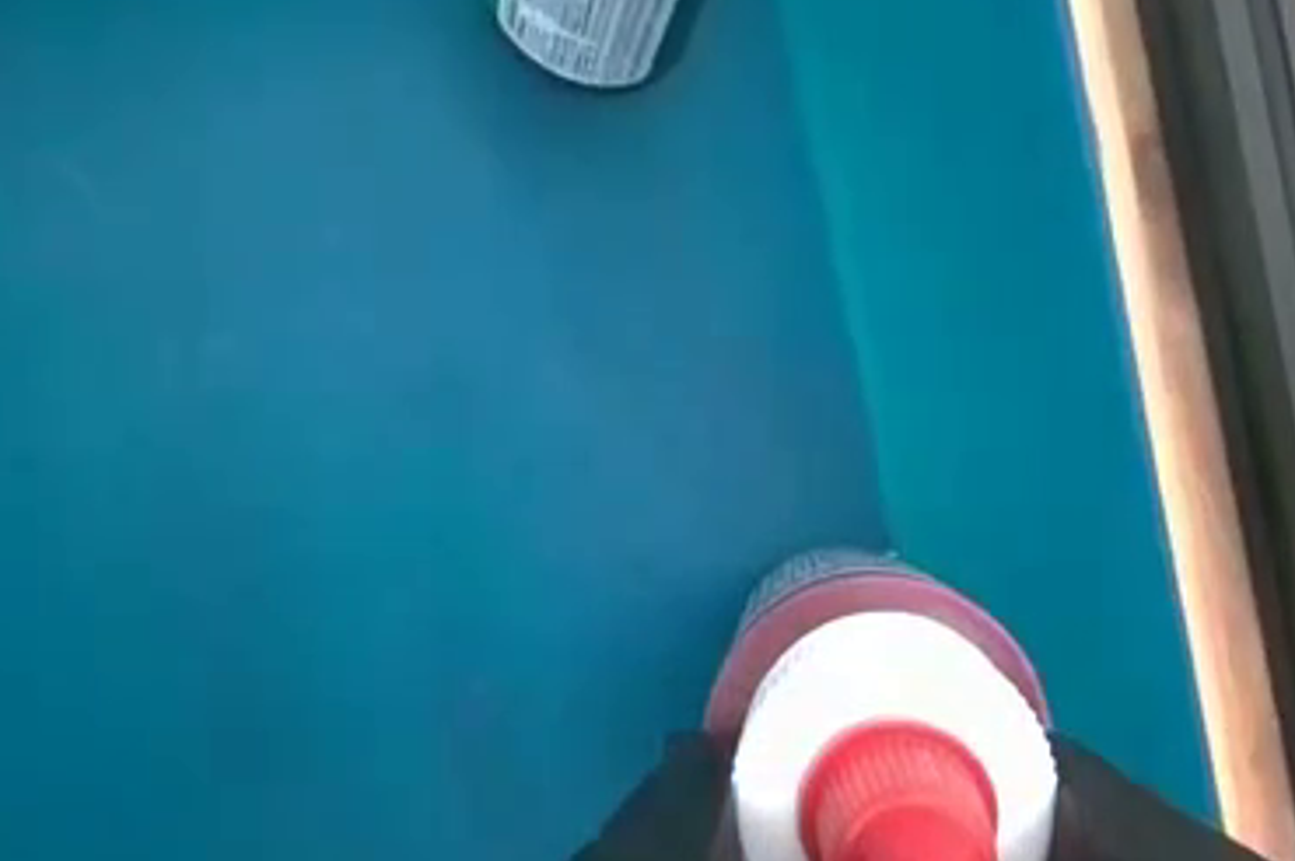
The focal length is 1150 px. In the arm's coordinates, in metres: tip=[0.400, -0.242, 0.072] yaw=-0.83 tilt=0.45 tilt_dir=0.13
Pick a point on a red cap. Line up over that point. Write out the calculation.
Red cap: at (894, 803)
Where the gripper would land: (697, 692)
Gap right in the image ≈ -0.009 m, ignoring height (the point only appears right of the landing spot because of the viewpoint)
Gap up in the image ≈ 0.002 m
Image right, in the arm's axes = (cos(yaw), sin(yaw)) = (cos(-0.83), sin(-0.83)) = (0.675, -0.738)
Image up, in the arm's axes = (-sin(yaw), cos(yaw)) = (0.738, 0.675)
Move = gap right × image right + gap up × image up = -0.009 × (0.675, -0.738) + 0.002 × (0.738, 0.675) = (-0.005, 0.008) m
Target = tip + move = (0.400, -0.242) + (-0.005, 0.008) = (0.395, -0.234) m
Length of the move = √((-0.005)² + 0.008²) = 0.009 m
Lined up before moving (within 0.02 m)? 0.009 < 0.02, so yes
